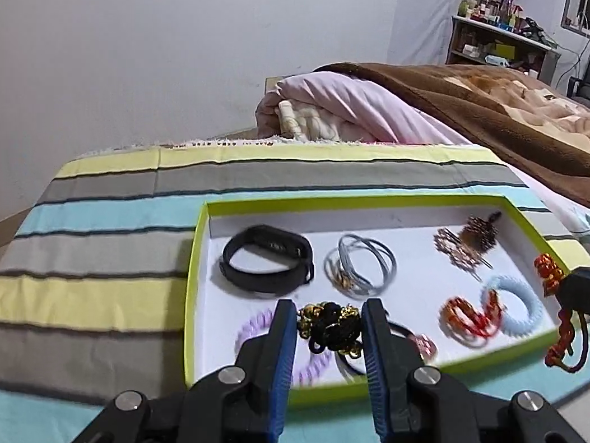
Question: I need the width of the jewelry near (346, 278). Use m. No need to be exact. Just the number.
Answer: 0.05

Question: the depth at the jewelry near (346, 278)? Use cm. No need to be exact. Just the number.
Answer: 24

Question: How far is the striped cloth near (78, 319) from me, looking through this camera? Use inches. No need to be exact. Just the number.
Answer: 7

